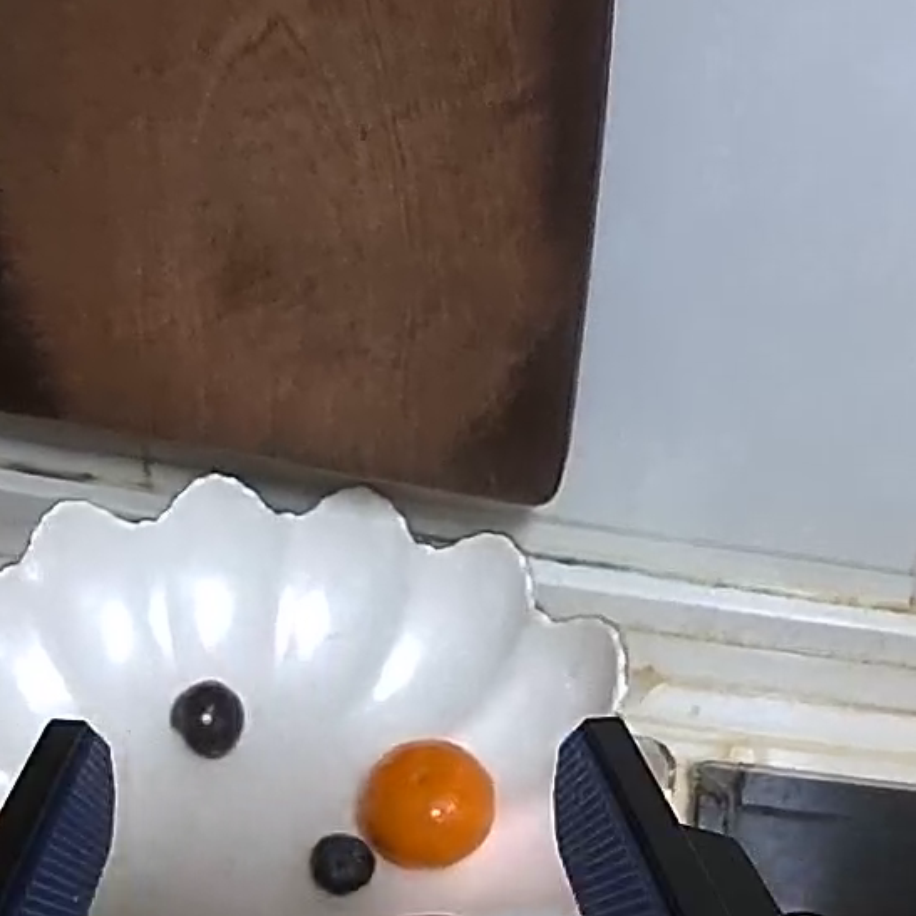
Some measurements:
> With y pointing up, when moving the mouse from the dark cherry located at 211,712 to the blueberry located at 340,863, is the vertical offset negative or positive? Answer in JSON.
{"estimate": "negative"}
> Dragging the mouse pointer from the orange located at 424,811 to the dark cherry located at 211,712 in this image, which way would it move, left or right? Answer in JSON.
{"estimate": "left"}
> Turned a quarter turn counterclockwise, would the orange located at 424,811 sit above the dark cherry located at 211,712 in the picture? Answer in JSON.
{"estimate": "yes"}
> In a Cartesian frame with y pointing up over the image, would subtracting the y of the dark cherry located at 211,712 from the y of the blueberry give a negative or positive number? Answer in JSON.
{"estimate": "negative"}
